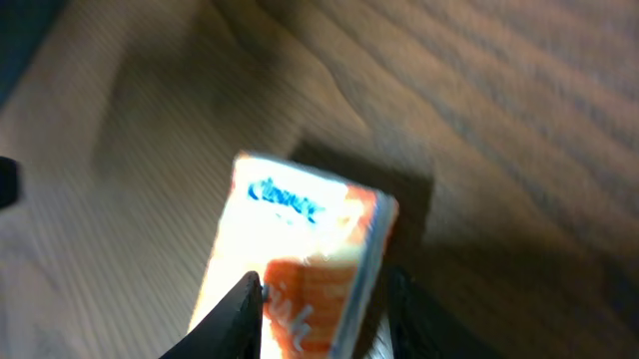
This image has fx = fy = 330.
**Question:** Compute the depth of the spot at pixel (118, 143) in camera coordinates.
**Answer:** Depth: 0.184 m.

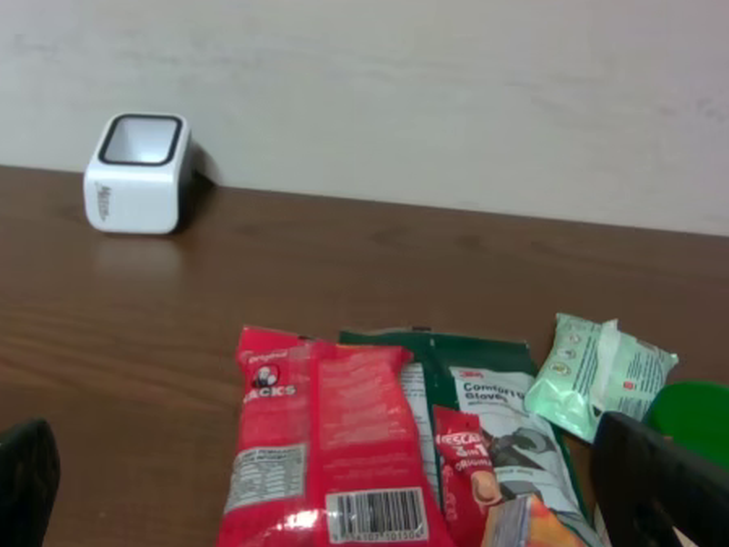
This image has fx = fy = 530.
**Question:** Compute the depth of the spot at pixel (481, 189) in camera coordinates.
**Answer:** Depth: 0.609 m.

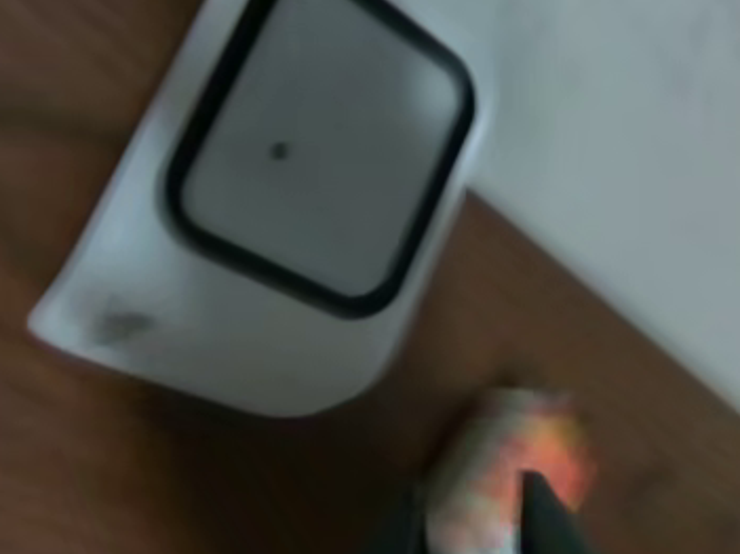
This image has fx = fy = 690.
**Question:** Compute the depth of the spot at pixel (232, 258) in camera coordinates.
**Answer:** Depth: 0.178 m.

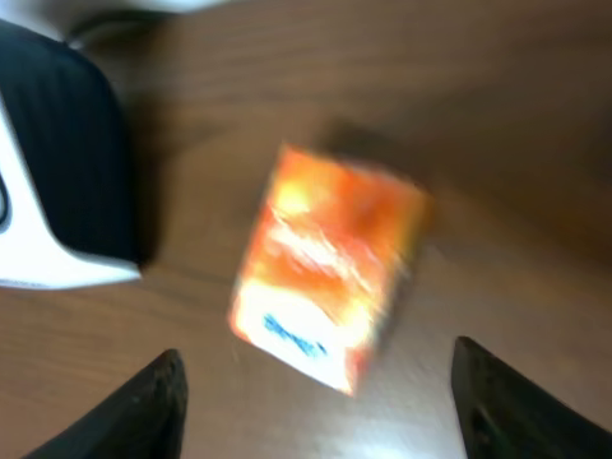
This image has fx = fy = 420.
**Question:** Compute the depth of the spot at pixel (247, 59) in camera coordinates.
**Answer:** Depth: 0.195 m.

